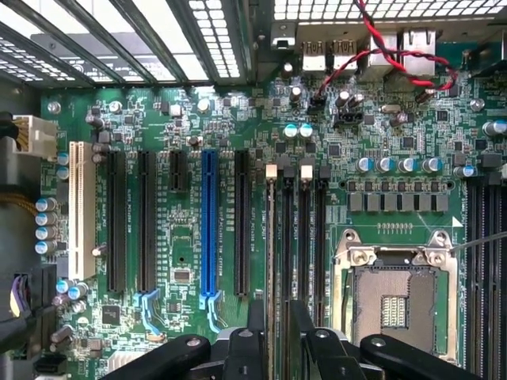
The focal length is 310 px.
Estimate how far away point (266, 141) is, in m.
0.200
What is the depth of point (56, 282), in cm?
20.4
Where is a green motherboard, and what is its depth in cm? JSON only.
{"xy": [296, 214], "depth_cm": 19.7}
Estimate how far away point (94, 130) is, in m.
0.204
